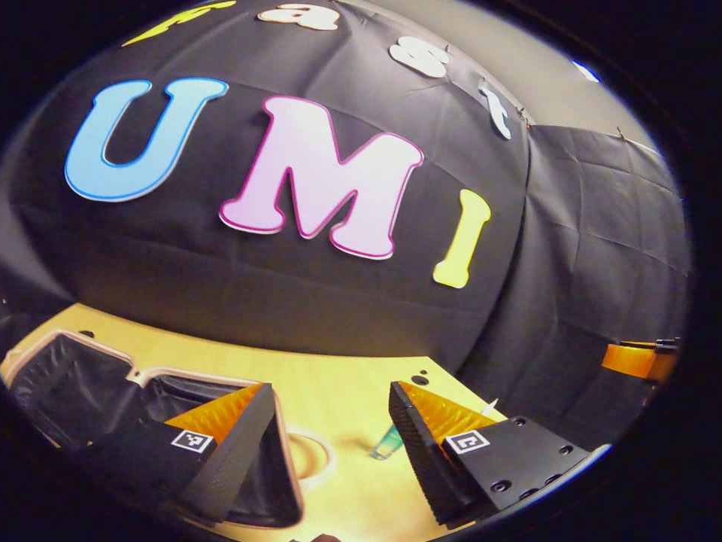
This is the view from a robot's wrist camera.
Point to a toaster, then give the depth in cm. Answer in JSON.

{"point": null, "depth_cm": null}

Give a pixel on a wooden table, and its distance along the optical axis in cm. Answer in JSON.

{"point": [348, 376], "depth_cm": 54}

